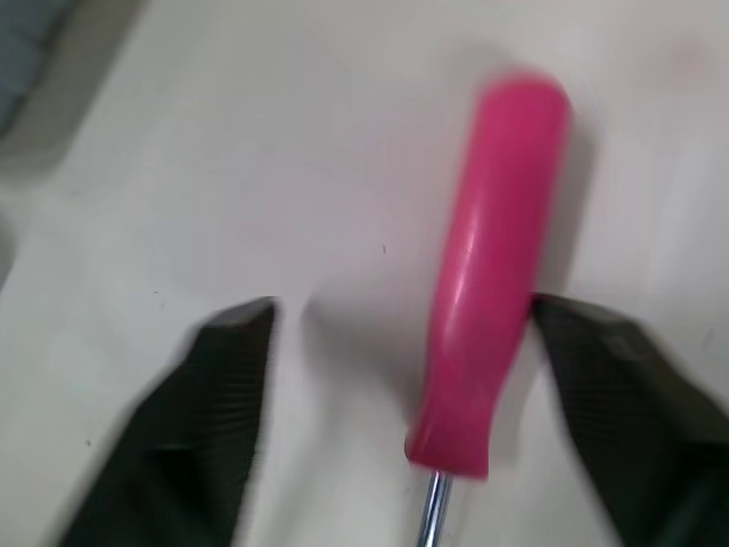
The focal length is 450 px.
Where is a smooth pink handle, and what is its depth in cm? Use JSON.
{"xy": [480, 310], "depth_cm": 9.0}
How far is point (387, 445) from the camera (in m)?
0.103
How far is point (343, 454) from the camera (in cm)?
10.4
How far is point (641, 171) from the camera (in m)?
0.100
